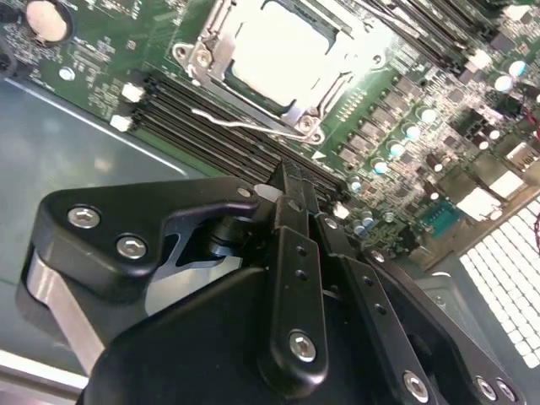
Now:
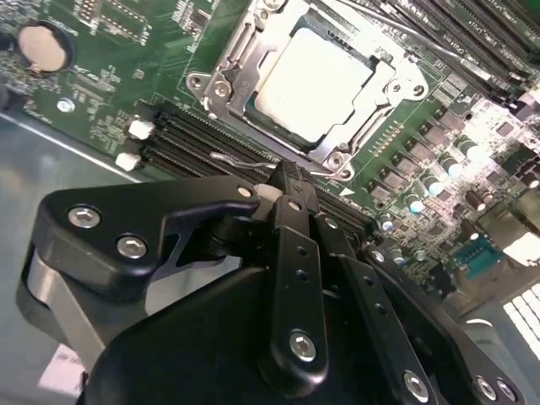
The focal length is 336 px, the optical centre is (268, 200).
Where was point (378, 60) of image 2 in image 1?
[338, 30]
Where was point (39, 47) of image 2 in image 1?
[44, 20]
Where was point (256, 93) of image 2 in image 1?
[233, 61]
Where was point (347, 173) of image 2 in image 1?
[317, 137]
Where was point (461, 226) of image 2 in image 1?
[425, 189]
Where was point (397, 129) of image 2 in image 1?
[361, 96]
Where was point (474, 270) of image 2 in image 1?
[438, 230]
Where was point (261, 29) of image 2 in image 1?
[236, 3]
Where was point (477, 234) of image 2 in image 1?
[437, 194]
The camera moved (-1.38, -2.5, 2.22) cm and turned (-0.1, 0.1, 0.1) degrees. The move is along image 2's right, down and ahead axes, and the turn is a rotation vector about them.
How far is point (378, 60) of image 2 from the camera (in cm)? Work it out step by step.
Same point in image 1: (338, 30)
Lens distortion: small
Without the rotation = (338, 30) rotated by (0.1, -0.1, -0.1) degrees = (337, 29)
Disparity in x = 337 - 378 = -41 px
Pixels from centre = 337 - 268 = 69 px
Depth = (focal length * move right - pixels from centre * move ahead) / disparity = (336 * (-1.38) - 69 * 2.22) / (-41) = (-463.68 - 153.18) / (-41) = -616.86 / (-41) = 15.0 cm
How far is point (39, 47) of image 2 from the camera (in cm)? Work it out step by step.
Same point in image 1: (44, 20)
Lens distortion: small
Without the rotation = (44, 20) rotated by (0.1, -0.1, -0.1) degrees = (43, 19)
Disparity in y = 19 - 47 = -28 px
Pixels from centre = 19 - 200 = -181 px
Depth = (focal length * move down - pixels from centre * move ahead) / disparity = (336 * (-2.5) - (-181) * 2.22) / (-28) = (-840 - (-401.82)) / (-28) = -438.18 / (-28) = 15.6 cm
